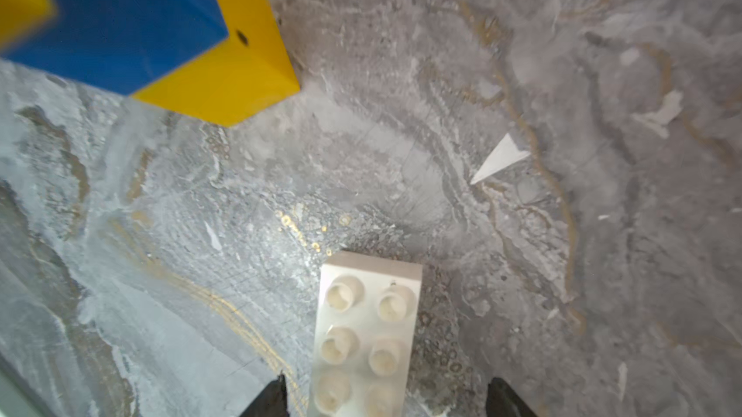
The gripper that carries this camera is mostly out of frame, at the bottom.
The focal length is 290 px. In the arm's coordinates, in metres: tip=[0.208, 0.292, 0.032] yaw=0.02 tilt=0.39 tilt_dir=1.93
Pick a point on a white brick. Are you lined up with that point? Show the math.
White brick: at (362, 363)
Where the gripper would land: (390, 397)
Offset right in the picture ≈ -0.009 m
Offset up in the picture ≈ 0.011 m
Picture right, in the arm's axes = (cos(yaw), sin(yaw)) = (cos(0.02), sin(0.02)) = (1.000, 0.020)
Picture up, in the arm's axes = (-sin(yaw), cos(yaw)) = (-0.020, 1.000)
Move = offset right × picture right + offset up × picture up = -0.009 × (1.000, 0.020) + 0.011 × (-0.020, 1.000) = (-0.009, 0.011) m
Target = tip + move = (0.208, 0.292) + (-0.009, 0.011) = (0.199, 0.303) m
Distance to move = √((-0.009)² + 0.011²) = 0.014 m
Lined up (within 0.02 m)? 0.014 < 0.02, so yes
